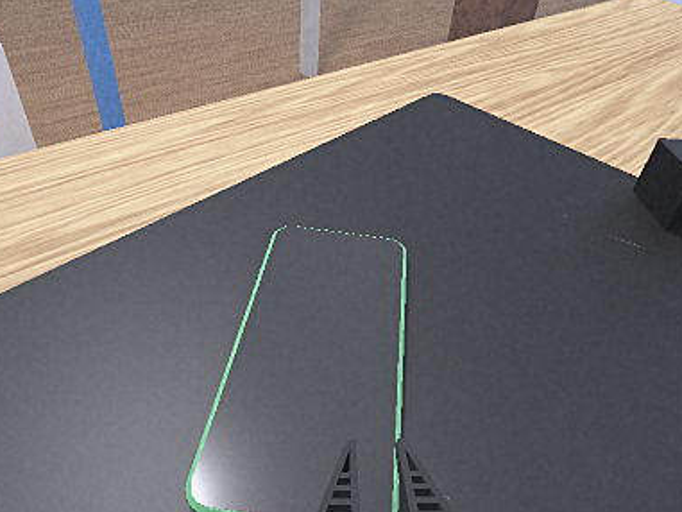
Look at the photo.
* **in-plane offset from the gripper axis to the spot at pixel <267, 276>:** left 2 in, then up 1 in
* **fingertip distance (the phone):** 2 in
* **L/R of the spot at pixel <332, 154> w.r.t. gripper:** left
* **estimated depth of the spot at pixel <360, 129>:** 16 in
* **fingers to the spot at pixel <332, 154> forward along the gripper's axis:** 9 in
